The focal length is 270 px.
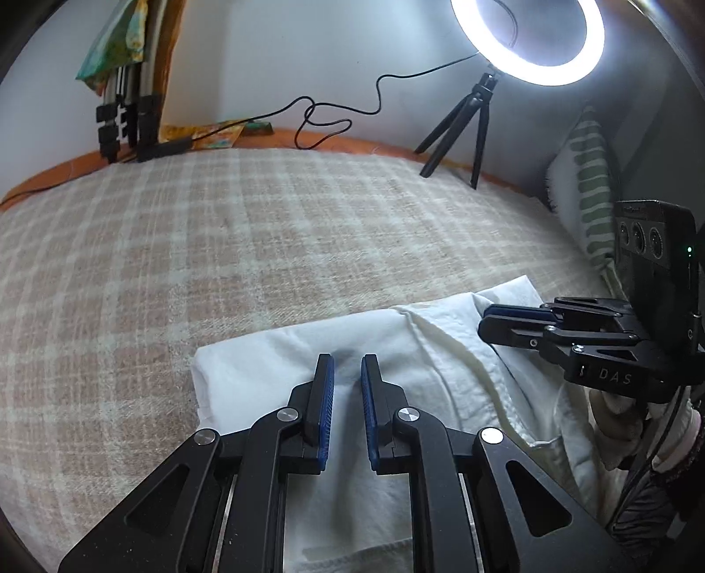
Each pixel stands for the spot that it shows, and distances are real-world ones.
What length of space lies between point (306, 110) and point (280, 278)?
0.970 ft

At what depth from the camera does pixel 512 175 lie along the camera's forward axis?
0.609 meters

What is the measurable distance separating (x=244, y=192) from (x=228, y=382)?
6.75 inches

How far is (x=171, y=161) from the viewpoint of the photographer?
0.217 m

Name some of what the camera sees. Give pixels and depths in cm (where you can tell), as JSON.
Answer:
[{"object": "white garment", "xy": [273, 366], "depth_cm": 11.2}, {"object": "checked bed", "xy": [220, 246], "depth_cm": 17.0}, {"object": "ring light", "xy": [528, 39]}]

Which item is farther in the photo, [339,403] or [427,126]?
[427,126]

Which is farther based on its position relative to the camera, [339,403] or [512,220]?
[512,220]

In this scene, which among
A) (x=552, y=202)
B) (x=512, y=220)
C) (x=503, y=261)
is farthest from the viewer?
(x=552, y=202)

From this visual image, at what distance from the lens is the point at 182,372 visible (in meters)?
0.114

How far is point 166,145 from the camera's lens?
0.220m

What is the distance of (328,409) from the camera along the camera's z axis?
8.5cm

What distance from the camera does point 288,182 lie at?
0.241 m

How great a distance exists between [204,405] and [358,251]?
0.152 m

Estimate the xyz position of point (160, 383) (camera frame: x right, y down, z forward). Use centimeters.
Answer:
(-9.4, 4.6, 10.6)

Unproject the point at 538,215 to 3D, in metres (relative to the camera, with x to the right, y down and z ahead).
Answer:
(0.451, -0.179, 0.508)

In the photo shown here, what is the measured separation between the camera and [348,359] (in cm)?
12.5

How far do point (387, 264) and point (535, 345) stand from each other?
0.124 meters

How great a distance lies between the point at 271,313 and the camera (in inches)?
6.00
